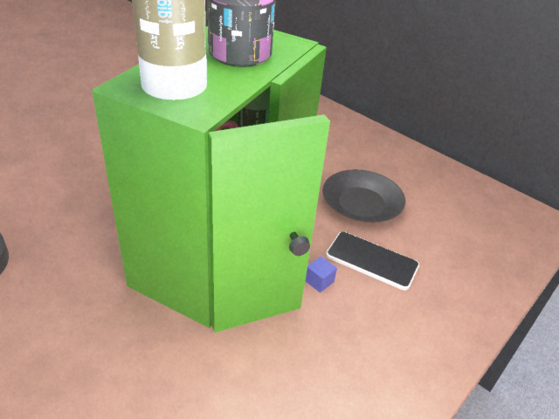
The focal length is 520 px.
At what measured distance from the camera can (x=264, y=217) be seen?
2.099ft

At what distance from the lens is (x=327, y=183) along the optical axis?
3.305 feet

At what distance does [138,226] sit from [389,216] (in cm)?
46.5

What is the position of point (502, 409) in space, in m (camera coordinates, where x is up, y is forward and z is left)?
(-0.543, 1.419, -0.605)

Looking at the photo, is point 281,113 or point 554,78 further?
point 554,78

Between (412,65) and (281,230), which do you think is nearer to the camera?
(281,230)

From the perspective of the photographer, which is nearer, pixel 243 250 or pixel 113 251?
pixel 243 250

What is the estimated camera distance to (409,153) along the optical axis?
1146 millimetres

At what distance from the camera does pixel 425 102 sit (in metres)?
1.182

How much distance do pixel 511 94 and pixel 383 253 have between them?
1.454ft

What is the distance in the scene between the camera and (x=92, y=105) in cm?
120.2

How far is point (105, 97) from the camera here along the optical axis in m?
0.586

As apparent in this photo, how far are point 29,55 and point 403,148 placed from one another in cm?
98.7

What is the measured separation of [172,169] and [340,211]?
0.424 metres

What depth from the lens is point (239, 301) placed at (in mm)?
728

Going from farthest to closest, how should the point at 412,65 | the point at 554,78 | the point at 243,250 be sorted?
the point at 412,65, the point at 554,78, the point at 243,250

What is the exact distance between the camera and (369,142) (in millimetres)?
1166

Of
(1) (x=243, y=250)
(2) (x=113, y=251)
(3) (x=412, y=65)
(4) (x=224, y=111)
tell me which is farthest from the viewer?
(3) (x=412, y=65)

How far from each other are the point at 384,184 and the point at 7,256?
26.66 inches

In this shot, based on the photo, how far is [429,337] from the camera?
0.777 m

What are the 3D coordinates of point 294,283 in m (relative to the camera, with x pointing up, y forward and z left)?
(-0.106, 0.749, -0.022)

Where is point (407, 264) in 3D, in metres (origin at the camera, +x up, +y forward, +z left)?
(-0.091, 0.877, -0.214)

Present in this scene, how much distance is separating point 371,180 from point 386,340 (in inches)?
14.52
